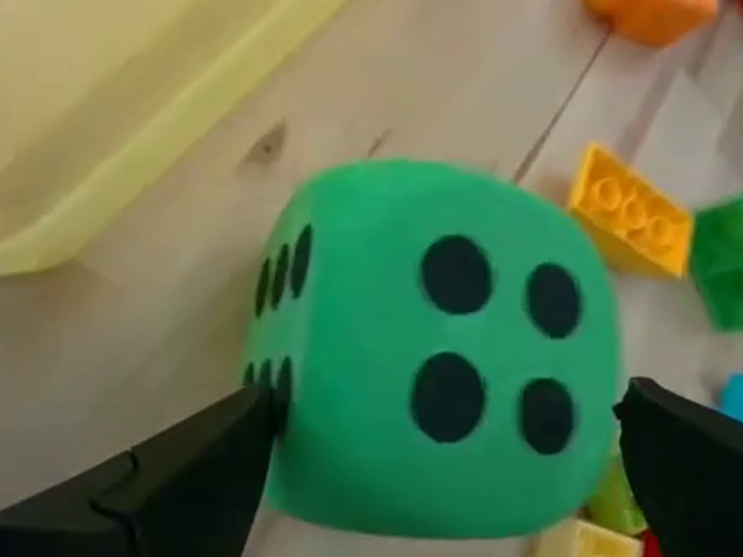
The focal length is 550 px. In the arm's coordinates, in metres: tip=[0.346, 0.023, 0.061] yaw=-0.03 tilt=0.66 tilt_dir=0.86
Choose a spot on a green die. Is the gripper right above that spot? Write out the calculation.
Green die: pixel (430, 351)
Going straight down, the gripper lands at: (443, 401)
Error right in the picture ~ -0.005 m
Error up in the picture ~ 0.009 m
Picture right, in the arm's axes = (cos(yaw), sin(yaw)) = (cos(-0.03), sin(-0.03)) = (1.000, -0.030)
Picture up, in the arm's axes = (-sin(yaw), cos(yaw)) = (0.030, 1.000)
Move = error right * picture right + error up * picture up = -0.005 * (1.000, -0.030) + 0.009 * (0.030, 1.000) = (-0.005, 0.009) m
Goal = tip + move = (0.346, 0.023) + (-0.005, 0.009) = (0.341, 0.032) m
Distance to move = sqrt((-0.005)**2 + 0.009**2) = 0.010 m
Lined up (within 0.02 m)? 0.010 < 0.02, so yes
